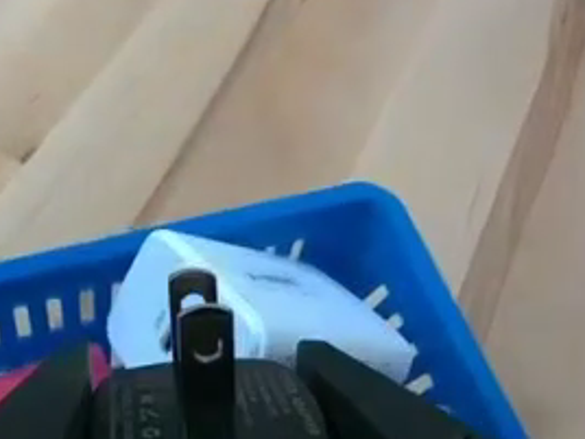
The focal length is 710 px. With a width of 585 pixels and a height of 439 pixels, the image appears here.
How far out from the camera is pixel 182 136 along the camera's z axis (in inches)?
8.70

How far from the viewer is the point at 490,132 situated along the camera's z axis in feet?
0.835

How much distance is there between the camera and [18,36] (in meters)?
0.225

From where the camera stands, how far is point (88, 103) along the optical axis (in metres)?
0.218

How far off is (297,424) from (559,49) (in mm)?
236

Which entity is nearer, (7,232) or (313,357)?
(313,357)

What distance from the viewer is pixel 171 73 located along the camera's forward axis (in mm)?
233

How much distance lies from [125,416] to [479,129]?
7.73 inches

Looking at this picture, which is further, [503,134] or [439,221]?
[503,134]

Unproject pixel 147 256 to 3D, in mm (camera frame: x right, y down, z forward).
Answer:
(-27, 7, 127)

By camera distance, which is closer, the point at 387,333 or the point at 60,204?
the point at 387,333

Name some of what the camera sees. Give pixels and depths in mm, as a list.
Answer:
- little plug adapter [212,418]: 84 mm

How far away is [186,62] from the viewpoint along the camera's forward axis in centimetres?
23.7

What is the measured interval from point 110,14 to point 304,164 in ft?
0.282

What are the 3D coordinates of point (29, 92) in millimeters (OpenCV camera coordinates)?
(-83, -41, 214)

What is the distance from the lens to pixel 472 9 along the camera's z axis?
0.285 m

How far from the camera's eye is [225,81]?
0.237 meters

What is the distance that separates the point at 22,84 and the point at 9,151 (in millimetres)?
27
